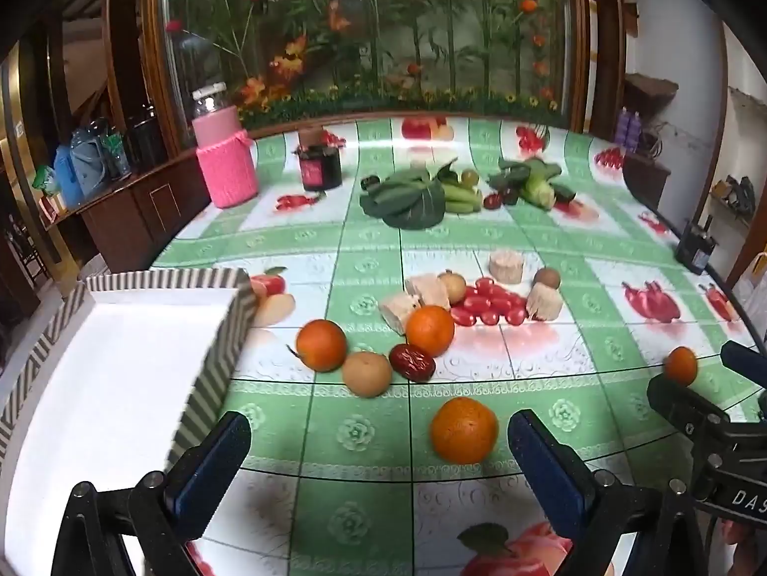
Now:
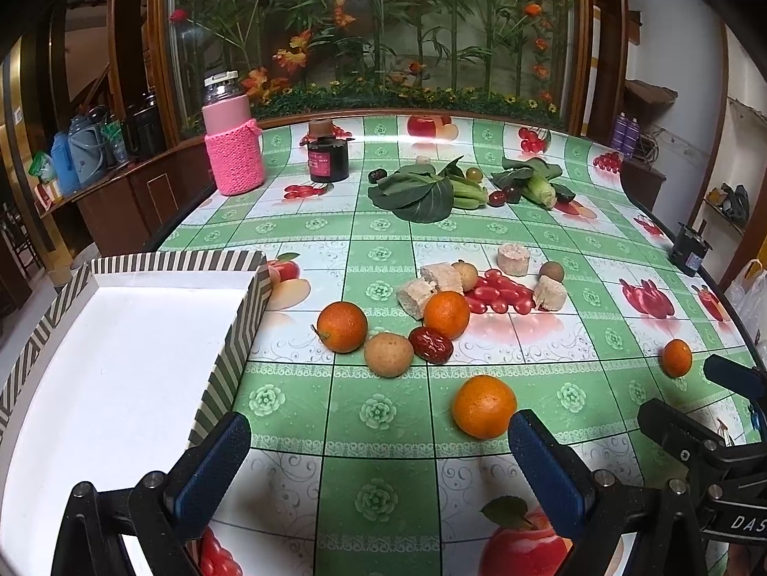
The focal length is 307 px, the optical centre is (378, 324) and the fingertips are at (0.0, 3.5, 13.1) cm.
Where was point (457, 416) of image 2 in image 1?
[433, 440]
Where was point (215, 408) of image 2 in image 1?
[194, 428]
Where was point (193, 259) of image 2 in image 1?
[181, 277]
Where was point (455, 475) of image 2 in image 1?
[432, 500]
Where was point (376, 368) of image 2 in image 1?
[354, 387]
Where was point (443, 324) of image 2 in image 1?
[424, 341]
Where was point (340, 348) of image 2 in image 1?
[317, 367]
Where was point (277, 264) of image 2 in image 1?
[264, 279]
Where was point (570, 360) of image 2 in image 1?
[565, 374]
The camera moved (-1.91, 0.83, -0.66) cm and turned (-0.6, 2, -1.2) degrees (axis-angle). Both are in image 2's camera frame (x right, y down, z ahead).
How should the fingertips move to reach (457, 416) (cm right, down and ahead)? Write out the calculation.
Same point in image 1: (433, 440)
Lens distortion: small
Corrected for the turn = (433, 440) rotated by (0.6, -2, 1.2) degrees = (419, 437)
Parallax in x = 419 − 457 = -38 px
Pixels from centre = 419 − 378 = 41 px
Depth = (focal length × move right − pixels from centre × move ahead) ÷ parallax = (307 × (-1.91) − 41 × (-0.66)) ÷ (-38) = (-586.37 − (-27.06)) ÷ (-38) = -559.31 ÷ (-38) = 14.7 cm
Right of the camera ≈ 4.0 cm
Down from the camera ≈ 4.7 cm
Offset = (right, down, depth) − fingertips = (4.0, 4.7, 14.7) − (0.0, 3.5, 13.1) = (4.0, 1.2, 1.6) cm
Between the fingers? maybe
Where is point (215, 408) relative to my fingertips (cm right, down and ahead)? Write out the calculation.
Same point in image 1: (194, 428)
Lens distortion: too large to triangulate
Depth ≈ 13.8 cm
Right of the camera ≈ -8.5 cm
Down from the camera ≈ 4.4 cm
Offset = (right, down, depth) − fingertips = (-8.5, 4.4, 13.8) − (0.0, 3.5, 13.1) = (-8.5, 0.9, 0.7) cm
Between the fingers? no
